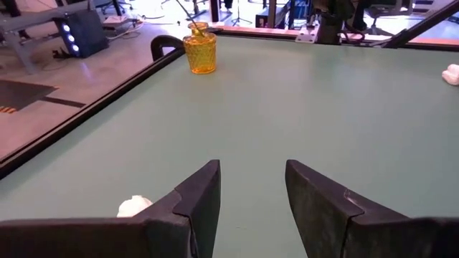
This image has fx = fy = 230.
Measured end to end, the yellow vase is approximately 4.2 inches.
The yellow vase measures 2.5 inches across.
